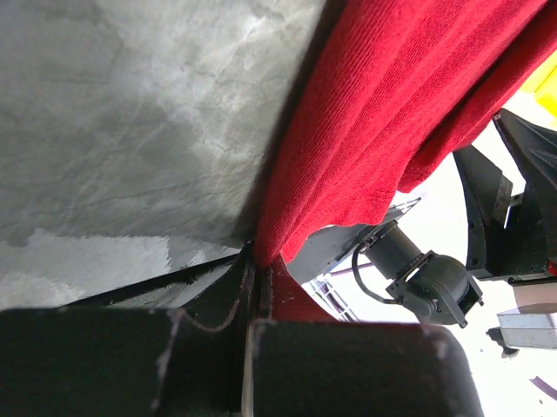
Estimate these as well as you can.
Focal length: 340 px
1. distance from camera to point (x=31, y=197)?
5.3 cm
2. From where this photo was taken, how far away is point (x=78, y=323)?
3.3 cm
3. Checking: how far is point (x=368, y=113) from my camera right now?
11.7 cm
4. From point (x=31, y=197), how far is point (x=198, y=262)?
7.9 cm
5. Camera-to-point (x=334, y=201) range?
17.2 cm
